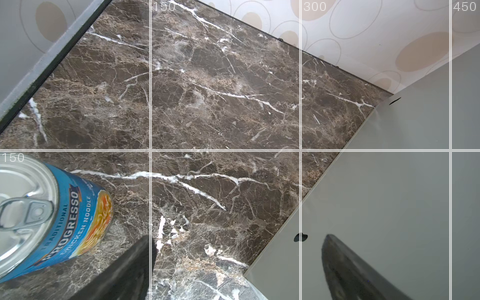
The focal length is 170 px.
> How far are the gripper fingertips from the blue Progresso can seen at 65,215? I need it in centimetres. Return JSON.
{"value_cm": 14.0}
